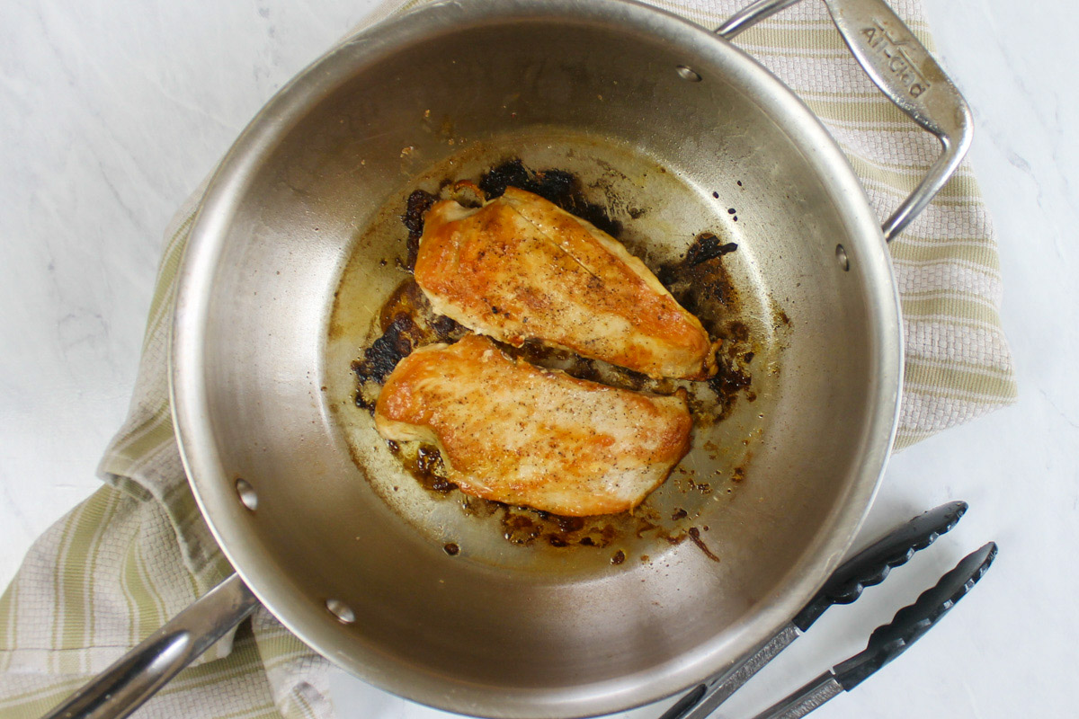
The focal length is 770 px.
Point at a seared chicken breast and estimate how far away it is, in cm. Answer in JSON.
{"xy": [532, 429], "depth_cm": 37.0}
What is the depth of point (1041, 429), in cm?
42.2
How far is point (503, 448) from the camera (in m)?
0.369
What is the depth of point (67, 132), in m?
0.410
